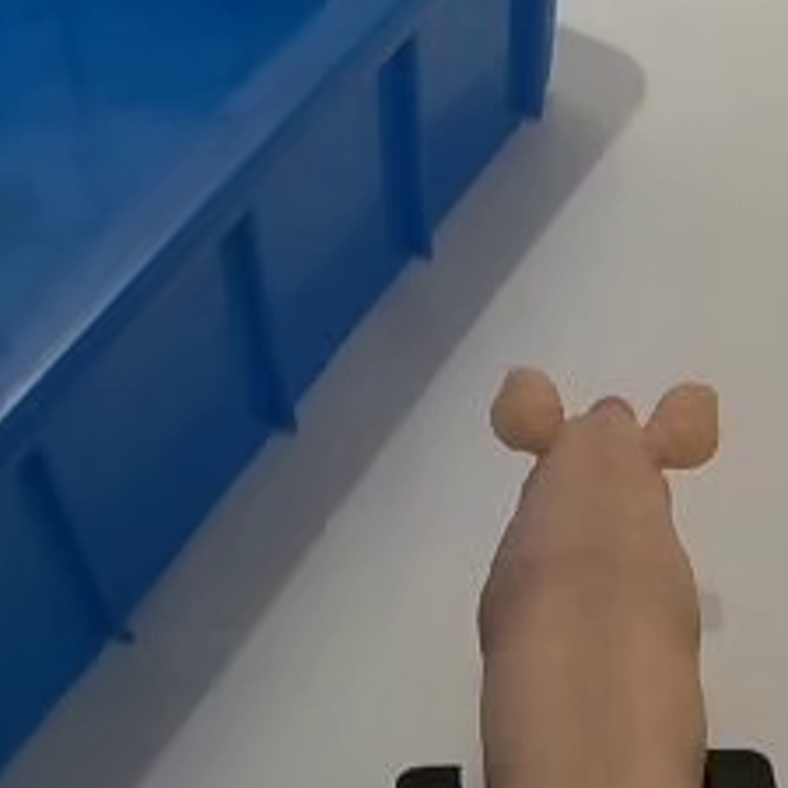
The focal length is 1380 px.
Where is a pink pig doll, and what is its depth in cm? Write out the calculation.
Location: (597, 614)
Edges: (482, 712), (706, 713)
Apparent size = √((706 − 482)² + (713 − 712)²) = 224 px
Real size ≈ 2.7 cm
Depth = focal length × real size / apparent size = 1380 × 2.7 / 224 = 16.6 cm
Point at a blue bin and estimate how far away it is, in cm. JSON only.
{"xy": [320, 194], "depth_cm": 21.5}
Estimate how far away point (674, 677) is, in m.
0.167
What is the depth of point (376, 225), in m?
0.244
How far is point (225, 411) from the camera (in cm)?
21.8
